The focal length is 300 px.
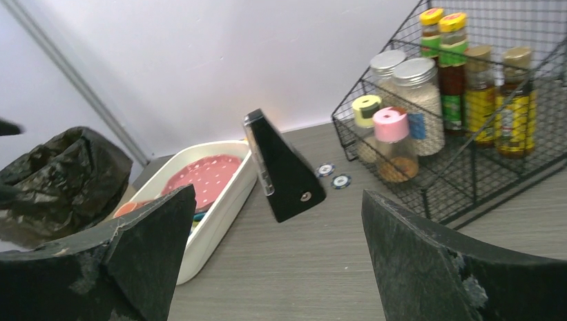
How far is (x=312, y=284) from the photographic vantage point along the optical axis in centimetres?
43.5

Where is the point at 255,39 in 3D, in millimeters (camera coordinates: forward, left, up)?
(710, 66, 289)

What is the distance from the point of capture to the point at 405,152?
444 millimetres

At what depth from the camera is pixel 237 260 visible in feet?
1.74

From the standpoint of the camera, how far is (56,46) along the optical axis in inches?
33.96

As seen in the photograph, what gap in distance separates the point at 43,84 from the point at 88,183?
441 mm

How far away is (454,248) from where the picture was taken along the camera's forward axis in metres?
0.07

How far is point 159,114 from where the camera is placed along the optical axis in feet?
3.09

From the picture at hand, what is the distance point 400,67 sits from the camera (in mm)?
442

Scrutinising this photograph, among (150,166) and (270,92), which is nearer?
(270,92)

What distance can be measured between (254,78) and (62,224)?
1.767ft

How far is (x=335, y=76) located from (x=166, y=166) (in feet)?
1.57

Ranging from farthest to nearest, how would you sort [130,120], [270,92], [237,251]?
1. [130,120]
2. [270,92]
3. [237,251]

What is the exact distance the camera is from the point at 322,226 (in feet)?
1.68

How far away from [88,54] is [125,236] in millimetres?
992

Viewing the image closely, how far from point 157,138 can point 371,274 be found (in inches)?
33.54

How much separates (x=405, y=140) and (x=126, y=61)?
0.79 meters

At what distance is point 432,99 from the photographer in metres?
0.43

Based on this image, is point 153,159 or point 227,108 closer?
point 227,108

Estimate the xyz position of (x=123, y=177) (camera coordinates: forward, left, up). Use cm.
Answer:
(69.8, 37.5, -3.9)

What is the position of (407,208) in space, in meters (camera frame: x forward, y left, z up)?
(0.473, -0.198, -0.076)

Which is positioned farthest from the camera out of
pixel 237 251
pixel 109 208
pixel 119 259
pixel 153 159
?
pixel 153 159
